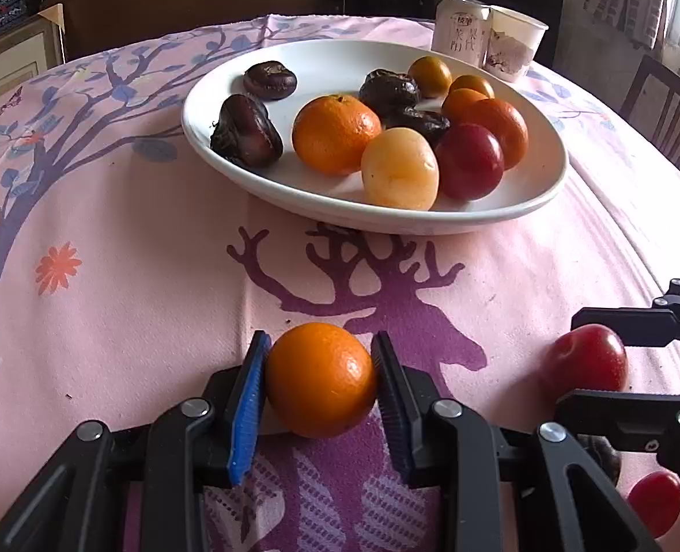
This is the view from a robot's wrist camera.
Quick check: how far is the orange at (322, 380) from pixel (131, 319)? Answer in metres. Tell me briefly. Pixel (131, 319) lies at a distance from the orange at (322, 380) of about 0.093 m.
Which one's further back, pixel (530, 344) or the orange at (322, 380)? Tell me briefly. Comparing the orange at (322, 380) and pixel (530, 344), the more distant object is pixel (530, 344).
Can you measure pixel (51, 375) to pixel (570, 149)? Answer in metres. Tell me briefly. The segment joining pixel (51, 375) and pixel (570, 149) has a length of 0.393 m.
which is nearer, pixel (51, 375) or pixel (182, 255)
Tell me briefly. Out of pixel (51, 375) and pixel (182, 255), closest to the camera is pixel (51, 375).
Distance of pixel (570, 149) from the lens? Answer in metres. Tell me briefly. Pixel (570, 149) has a depth from the camera of 0.254 m.
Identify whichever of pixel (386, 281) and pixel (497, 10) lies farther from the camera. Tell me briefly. Between pixel (386, 281) and pixel (497, 10), the one lying at greater depth is pixel (497, 10).
